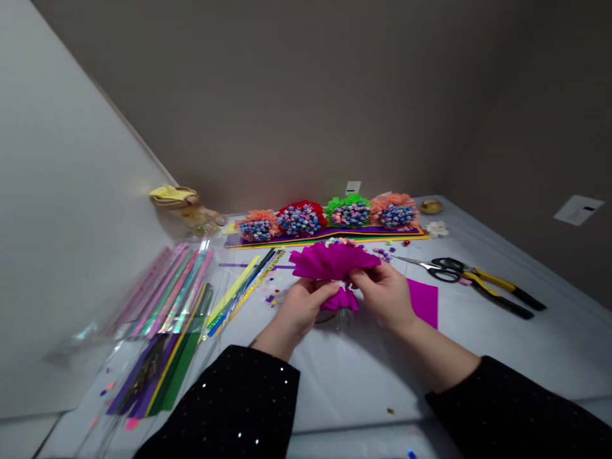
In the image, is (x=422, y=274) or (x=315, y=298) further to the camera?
(x=422, y=274)

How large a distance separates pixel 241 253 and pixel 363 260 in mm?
332

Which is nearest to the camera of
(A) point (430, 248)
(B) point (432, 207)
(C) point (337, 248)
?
(C) point (337, 248)

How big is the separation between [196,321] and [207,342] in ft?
0.17

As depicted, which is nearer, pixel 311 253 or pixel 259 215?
pixel 311 253

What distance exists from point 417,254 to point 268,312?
351 millimetres

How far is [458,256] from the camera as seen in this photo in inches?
16.47

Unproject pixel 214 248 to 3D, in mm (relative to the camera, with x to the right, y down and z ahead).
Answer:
(-227, 61, 507)

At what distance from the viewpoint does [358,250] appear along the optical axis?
26.2cm

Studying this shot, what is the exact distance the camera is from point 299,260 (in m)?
0.28

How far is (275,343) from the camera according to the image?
25.9 centimetres

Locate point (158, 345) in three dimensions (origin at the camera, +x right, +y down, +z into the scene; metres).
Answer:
(-0.237, 0.248, 0.332)

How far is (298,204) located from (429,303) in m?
0.38

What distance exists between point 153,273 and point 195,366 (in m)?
0.26

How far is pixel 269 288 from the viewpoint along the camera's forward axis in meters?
0.41

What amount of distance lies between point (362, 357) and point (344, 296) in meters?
0.12

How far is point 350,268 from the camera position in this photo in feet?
0.88

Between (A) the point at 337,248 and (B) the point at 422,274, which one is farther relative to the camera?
(B) the point at 422,274

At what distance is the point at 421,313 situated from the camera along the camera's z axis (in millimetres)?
332

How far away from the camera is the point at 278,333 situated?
26.5cm

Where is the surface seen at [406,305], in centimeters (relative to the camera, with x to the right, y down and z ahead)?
(13.0, 13.1, 25.4)

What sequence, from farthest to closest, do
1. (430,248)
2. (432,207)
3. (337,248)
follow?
(432,207) > (430,248) > (337,248)

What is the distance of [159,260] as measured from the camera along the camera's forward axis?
1.598 feet
